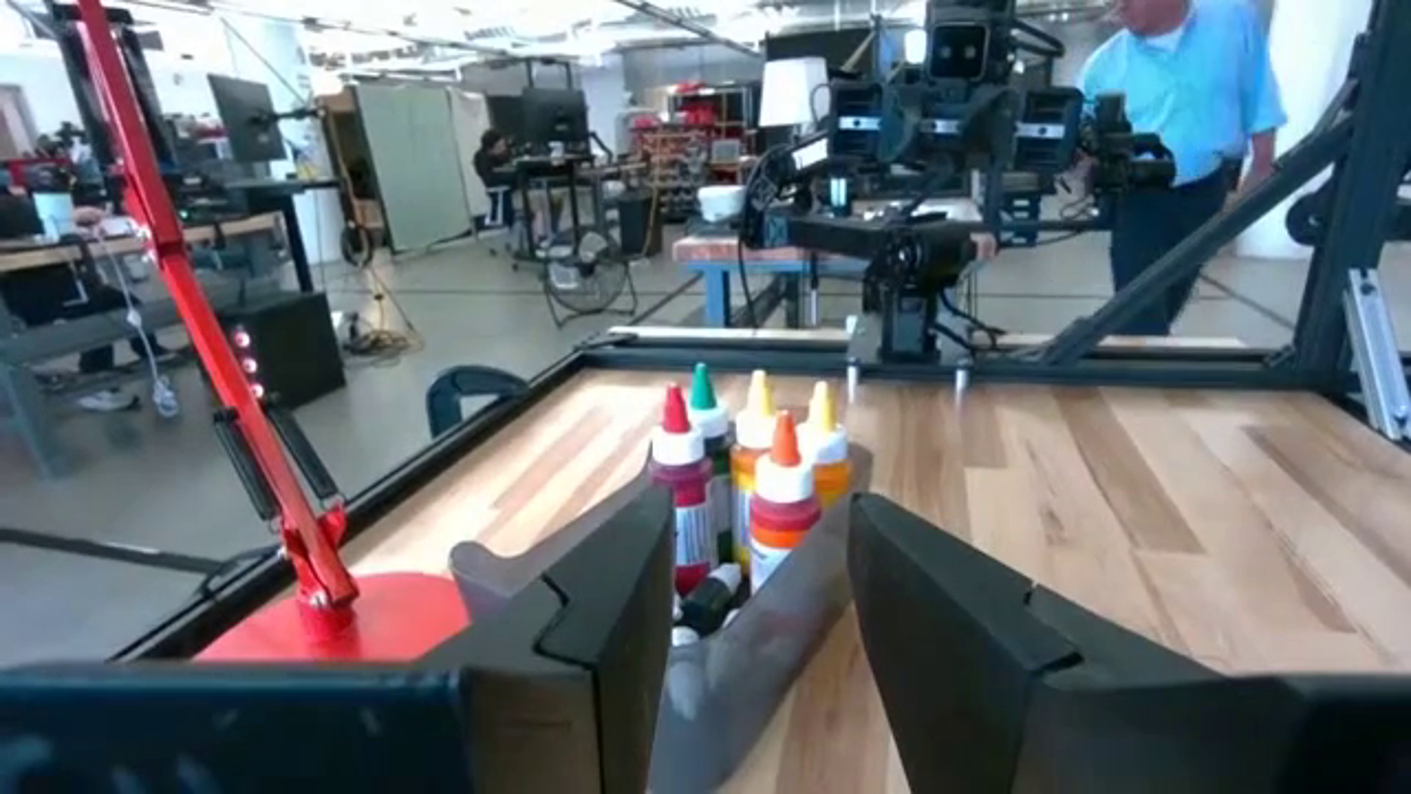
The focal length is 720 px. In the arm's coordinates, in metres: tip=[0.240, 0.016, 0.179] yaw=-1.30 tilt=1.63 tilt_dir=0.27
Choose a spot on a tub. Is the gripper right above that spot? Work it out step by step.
Tub: at (759, 629)
Where the gripper would land: below the picture
Offset right in the picture ≈ 0.005 m
Offset up in the picture ≈ 0.166 m
Picture right, in the arm's axes = (cos(yaw), sin(yaw)) = (cos(-1.30), sin(-1.30)) = (0.267, -0.964)
Picture up, in the arm's axes = (-sin(yaw), cos(yaw)) = (0.964, 0.267)
Move = offset right × picture right + offset up × picture up = 0.005 × (0.267, -0.964) + 0.166 × (0.964, 0.267) = (0.161, 0.040) m
Goal = tip + move = (0.240, 0.016) + (0.161, 0.040) = (0.401, 0.056) m
Distance to move = √(0.161² + 0.040²) = 0.166 m
Lined up (within 0.02 m)? 0.166 ≥ 0.02, so no
